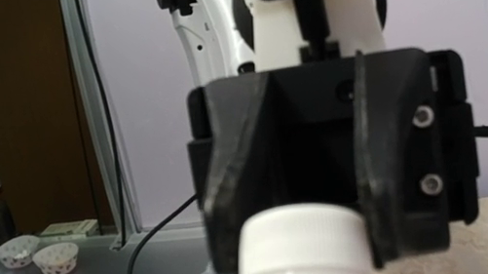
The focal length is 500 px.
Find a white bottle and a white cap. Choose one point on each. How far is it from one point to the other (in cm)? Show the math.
White bottle: pixel (306, 261), depth ≈ 8.2 cm
White cap: pixel (302, 235), depth ≈ 8.5 cm
Gap in the image plane ≈ 0.4 cm
Depth gap = 8.5 − 8.2 = 0.3 cm
Straight-line distance = √(gap in the image plane² + depth gap²) = √(0.4² + 0.3²) = 0.5 cm
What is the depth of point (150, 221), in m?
0.810
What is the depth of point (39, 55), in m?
0.749
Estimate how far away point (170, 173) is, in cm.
78.6
